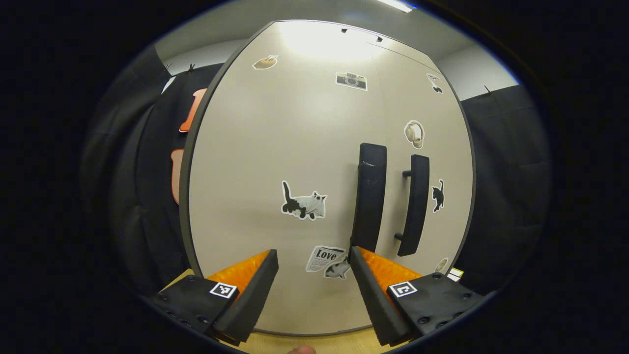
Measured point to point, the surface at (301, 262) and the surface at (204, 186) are 175 mm apart.
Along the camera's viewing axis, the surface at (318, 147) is 193 mm out.
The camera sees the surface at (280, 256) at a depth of 183 mm.
